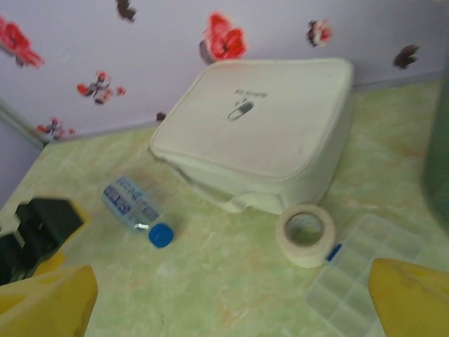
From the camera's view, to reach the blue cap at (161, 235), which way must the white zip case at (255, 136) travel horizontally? Left.
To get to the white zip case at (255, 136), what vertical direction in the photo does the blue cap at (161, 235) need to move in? Up.
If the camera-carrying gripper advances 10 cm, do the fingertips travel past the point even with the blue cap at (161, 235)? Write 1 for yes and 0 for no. 0
